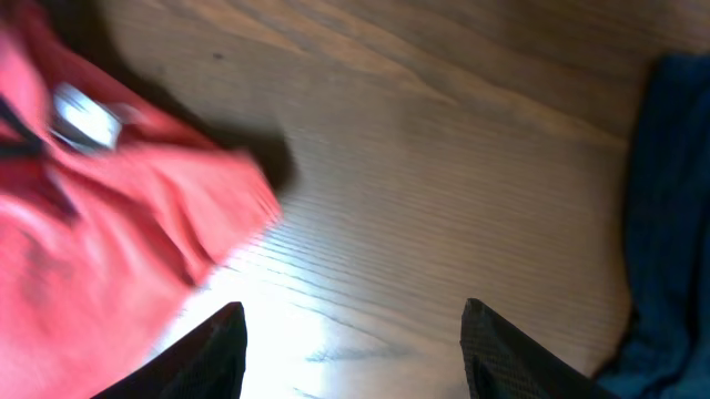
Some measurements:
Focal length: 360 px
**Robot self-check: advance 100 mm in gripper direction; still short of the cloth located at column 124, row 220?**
yes

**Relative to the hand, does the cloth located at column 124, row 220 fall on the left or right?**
Left, that's it.

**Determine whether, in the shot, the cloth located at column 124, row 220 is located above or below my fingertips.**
In the shot, the cloth located at column 124, row 220 is above the fingertips.

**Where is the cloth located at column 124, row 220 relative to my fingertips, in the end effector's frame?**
Move the gripper 152 mm to the left, 41 mm down and 138 mm forward.

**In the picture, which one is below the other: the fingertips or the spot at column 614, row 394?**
The spot at column 614, row 394 appears below the fingertips in the picture.

